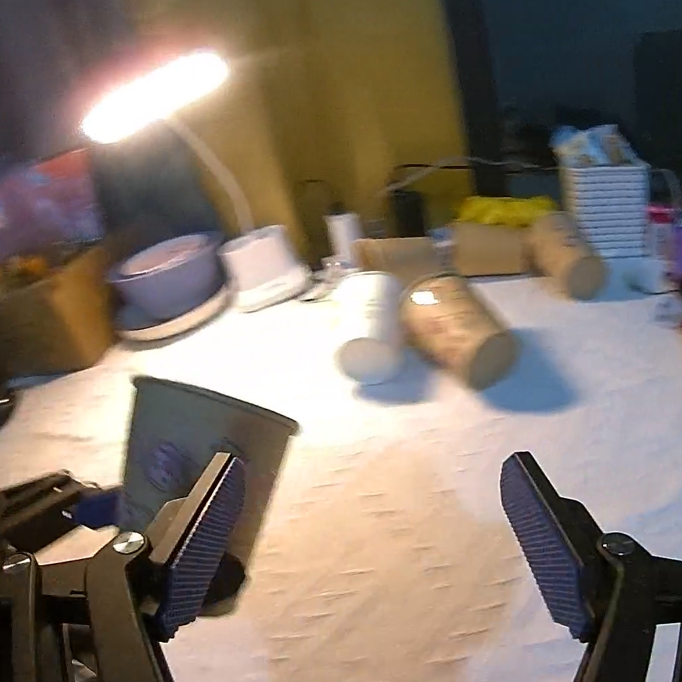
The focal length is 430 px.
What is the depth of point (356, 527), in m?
0.240
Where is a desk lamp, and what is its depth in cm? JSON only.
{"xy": [265, 270], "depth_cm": 55.3}
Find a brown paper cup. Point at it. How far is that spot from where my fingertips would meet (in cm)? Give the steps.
Where the fingertips would meet: at (376, 462), depth ≈ 12.9 cm
Brown paper cup: at (449, 323), depth ≈ 31.3 cm
Forward = object depth - fingertip depth = 31.3 - 12.9 = 18.4 cm
Right of the fingertips ≈ 5.6 cm
Down from the fingertips ≈ -5.2 cm
Distance = √(forward² + right² + down²) = √(18.4² + 5.6² + (-5.2)²) = 19.9 cm
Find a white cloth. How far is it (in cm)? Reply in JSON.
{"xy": [391, 629], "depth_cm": 18.0}
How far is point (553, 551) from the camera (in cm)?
7.6
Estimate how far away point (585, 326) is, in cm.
35.8
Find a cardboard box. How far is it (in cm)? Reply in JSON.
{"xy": [53, 326], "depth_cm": 43.5}
